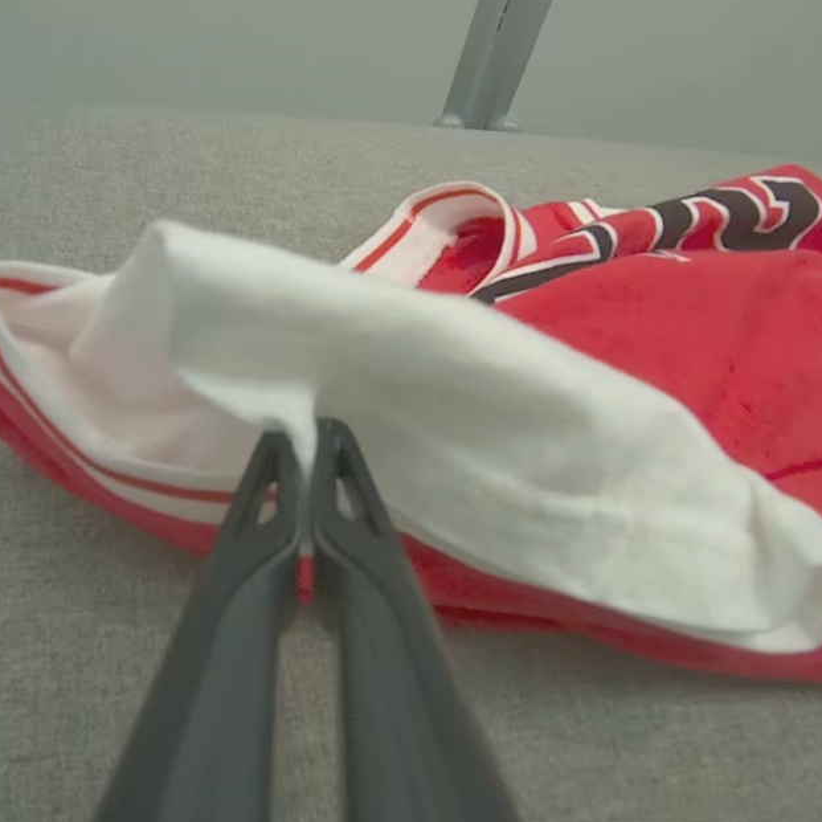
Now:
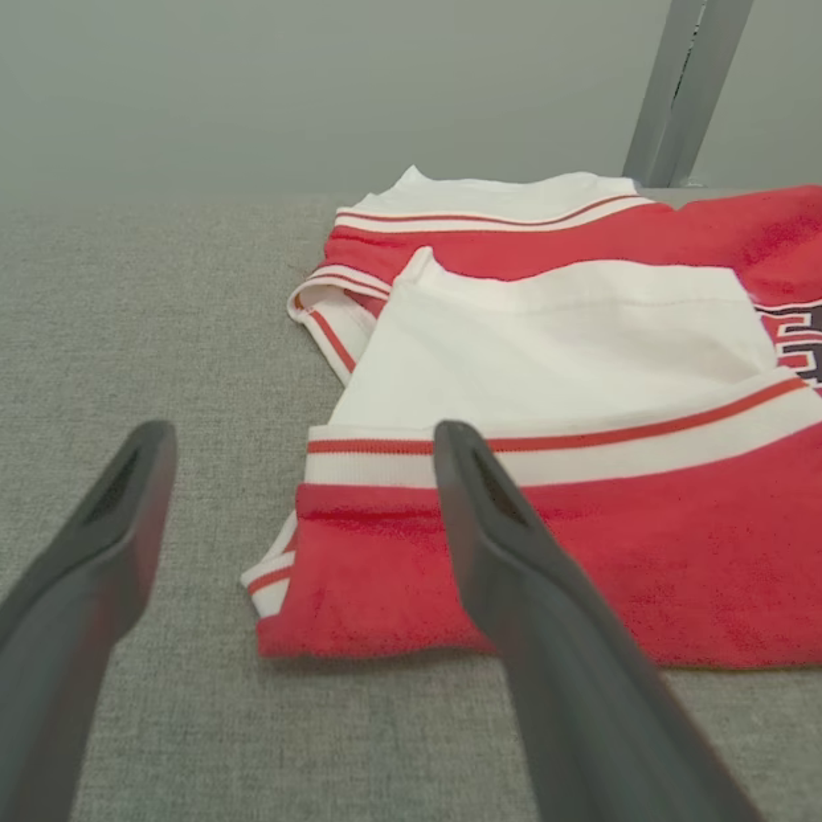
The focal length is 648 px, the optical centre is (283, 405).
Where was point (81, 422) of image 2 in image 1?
out of view
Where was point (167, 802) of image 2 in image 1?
out of view
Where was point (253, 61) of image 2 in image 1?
out of view
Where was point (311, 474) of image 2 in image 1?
moved
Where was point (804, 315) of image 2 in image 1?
hidden
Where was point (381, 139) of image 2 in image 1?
[196, 51]
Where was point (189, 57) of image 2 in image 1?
out of view
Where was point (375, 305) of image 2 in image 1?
moved
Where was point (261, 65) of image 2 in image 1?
out of view
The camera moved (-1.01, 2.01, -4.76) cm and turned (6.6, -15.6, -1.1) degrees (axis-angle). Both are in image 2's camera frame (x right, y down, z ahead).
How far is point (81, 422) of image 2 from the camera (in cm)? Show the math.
In image 1: out of view, so can't triangulate
Estimated depth ≈ 22.9 cm
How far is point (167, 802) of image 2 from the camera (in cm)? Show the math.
In image 1: out of view, so can't triangulate
Estimated depth ≈ 14.3 cm
